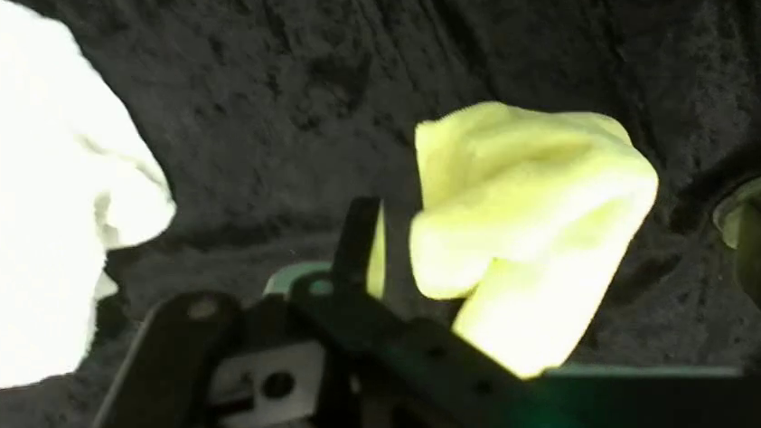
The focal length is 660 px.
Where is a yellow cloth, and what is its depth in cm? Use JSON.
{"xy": [540, 182], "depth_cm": 29.2}
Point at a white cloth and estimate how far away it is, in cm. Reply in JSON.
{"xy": [11, 179], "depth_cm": 32.4}
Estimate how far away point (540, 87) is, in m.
0.371
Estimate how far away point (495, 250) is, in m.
0.301
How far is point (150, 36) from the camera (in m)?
0.359
